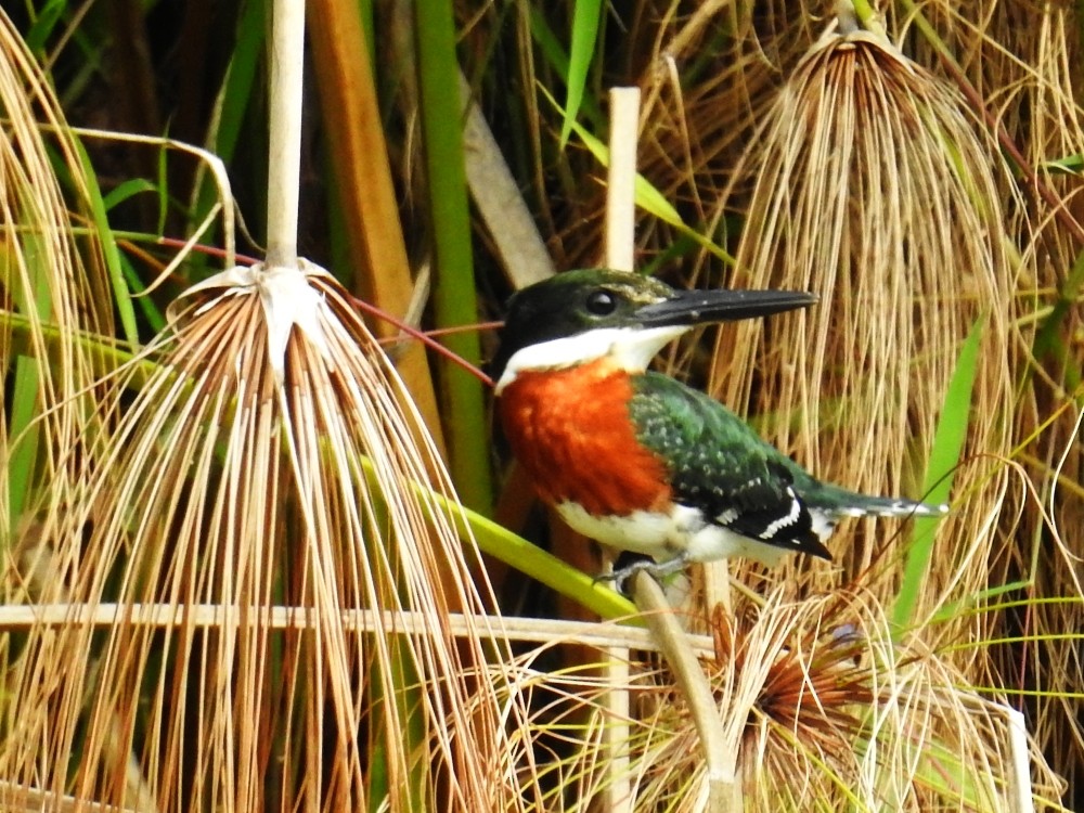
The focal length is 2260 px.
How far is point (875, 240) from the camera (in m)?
0.546
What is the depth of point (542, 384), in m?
0.566
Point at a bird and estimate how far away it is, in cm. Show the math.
Position in the image: (653, 428)
Edge pixels: (506, 314), (828, 558)
Size in pixels = √((828 − 506)² + (558 − 314)²) = 404 px
Physical size ≈ 10.2 cm
Distance from the camera = focal length × physical size ÷ size in pixels = 2260 × 10.2 ÷ 404 = 57.1 cm
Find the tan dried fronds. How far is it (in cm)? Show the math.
Position in the image: (877, 284)
Edge pixels: (855, 33), (925, 609)
Size in pixels = √((925 − 855)² + (609 − 33)²) = 580 px
Physical size ≈ 14.2 cm
Distance from the camera = focal length × physical size ÷ size in pixels = 2260 × 14.2 ÷ 580 = 55.3 cm
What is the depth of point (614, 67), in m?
0.634
